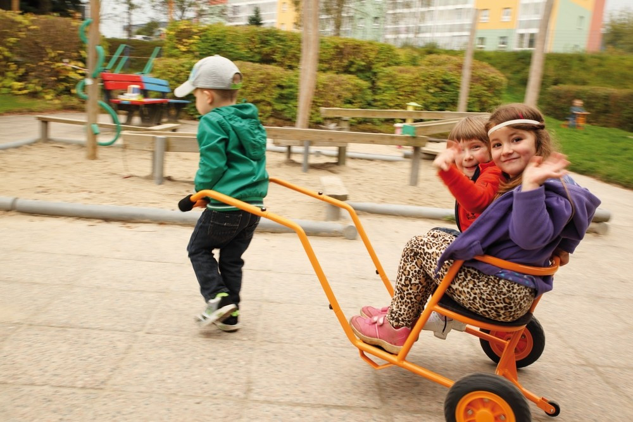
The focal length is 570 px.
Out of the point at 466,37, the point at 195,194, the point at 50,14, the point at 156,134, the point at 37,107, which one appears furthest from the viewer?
the point at 466,37

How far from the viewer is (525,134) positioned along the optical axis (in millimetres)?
2109

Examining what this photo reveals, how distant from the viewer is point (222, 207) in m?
2.80

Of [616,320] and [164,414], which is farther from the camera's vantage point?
[616,320]

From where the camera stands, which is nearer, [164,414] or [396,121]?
[164,414]

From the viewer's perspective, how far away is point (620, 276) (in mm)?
4441

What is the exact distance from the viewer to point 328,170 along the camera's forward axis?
7879mm

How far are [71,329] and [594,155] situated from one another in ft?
36.9

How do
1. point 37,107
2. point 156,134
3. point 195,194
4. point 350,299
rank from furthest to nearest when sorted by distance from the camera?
point 37,107
point 156,134
point 350,299
point 195,194

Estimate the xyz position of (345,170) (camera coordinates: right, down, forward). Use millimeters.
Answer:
(418, -580, 8023)

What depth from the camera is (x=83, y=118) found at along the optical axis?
1213 centimetres

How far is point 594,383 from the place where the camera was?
272 centimetres

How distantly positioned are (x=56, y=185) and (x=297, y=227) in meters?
4.24

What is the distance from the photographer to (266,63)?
52.6 ft

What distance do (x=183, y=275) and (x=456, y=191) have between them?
2.14m

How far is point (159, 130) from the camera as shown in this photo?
7.41 meters

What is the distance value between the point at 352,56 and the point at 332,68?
0.65m

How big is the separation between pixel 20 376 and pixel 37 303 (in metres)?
0.78

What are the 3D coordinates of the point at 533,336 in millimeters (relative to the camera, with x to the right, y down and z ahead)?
(1045, 604, 2717)

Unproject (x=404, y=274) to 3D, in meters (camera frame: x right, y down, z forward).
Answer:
(0.37, 0.27, 2.39)

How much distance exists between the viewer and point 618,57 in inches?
944

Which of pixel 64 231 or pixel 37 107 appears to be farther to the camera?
pixel 37 107

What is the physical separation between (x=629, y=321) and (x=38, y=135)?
28.0ft
